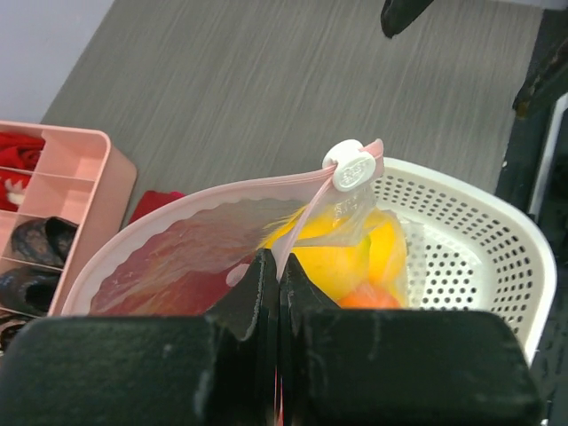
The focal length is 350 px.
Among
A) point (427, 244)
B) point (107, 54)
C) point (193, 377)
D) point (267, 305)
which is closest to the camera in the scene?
point (193, 377)

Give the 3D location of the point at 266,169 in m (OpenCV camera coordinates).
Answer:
(-0.025, -0.064, 0.489)

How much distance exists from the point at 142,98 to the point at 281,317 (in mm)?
576

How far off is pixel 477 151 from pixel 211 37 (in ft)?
1.469

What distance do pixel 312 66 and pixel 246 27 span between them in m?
0.143

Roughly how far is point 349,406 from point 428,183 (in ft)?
1.219

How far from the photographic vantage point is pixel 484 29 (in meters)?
0.499

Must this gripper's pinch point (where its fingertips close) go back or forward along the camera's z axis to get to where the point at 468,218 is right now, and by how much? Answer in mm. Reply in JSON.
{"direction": "forward", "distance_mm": 227}

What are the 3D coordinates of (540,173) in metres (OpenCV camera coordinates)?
(0.318, -0.051, 0.427)

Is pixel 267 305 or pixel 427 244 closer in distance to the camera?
pixel 267 305

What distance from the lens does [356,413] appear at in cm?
2.9

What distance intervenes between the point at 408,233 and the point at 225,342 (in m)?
0.420

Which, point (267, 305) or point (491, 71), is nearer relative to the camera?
point (267, 305)

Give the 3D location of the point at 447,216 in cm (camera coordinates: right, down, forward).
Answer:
(18.6, 0.2, 39.6)

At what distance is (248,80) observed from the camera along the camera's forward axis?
539 millimetres

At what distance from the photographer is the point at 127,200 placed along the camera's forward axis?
0.502 meters

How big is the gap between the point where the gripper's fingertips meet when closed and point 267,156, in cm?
36.0

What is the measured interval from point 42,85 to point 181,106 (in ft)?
0.812

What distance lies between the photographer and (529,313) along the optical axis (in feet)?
1.034

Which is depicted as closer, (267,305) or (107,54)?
(267,305)

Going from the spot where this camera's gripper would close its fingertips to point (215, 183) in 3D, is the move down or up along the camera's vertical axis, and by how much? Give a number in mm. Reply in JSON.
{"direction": "up", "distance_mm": 63}

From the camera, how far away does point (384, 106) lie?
48.8 cm

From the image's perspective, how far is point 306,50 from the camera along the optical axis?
0.538m

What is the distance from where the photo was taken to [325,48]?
0.533 meters

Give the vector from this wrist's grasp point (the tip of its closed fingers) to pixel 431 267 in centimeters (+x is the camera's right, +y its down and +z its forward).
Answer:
(17.7, 4.4, 26.1)

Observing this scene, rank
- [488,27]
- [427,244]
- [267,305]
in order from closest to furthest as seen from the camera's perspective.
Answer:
[267,305] → [427,244] → [488,27]

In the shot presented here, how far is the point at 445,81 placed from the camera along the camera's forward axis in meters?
0.484
